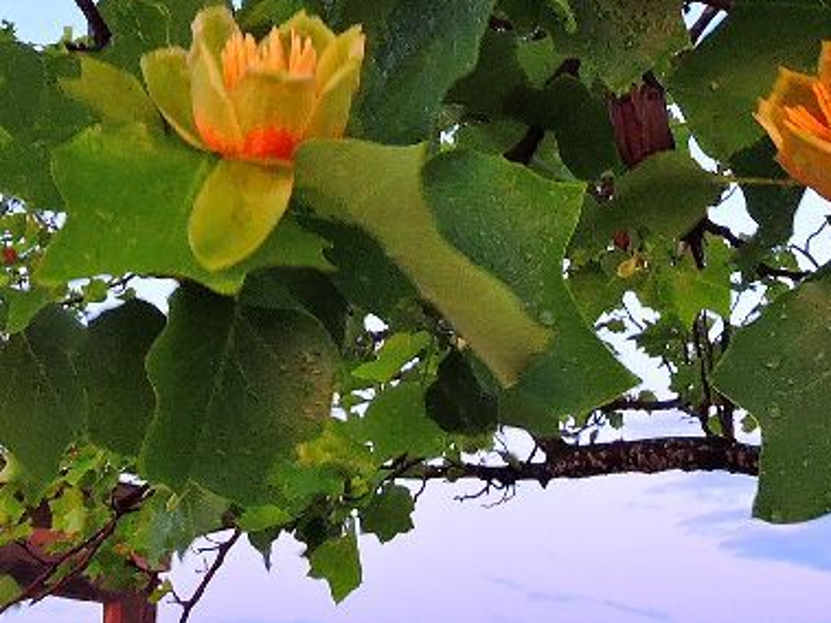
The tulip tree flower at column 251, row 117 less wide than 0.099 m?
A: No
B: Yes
B
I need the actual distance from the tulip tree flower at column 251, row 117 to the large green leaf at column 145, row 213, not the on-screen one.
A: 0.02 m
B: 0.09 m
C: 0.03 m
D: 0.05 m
D
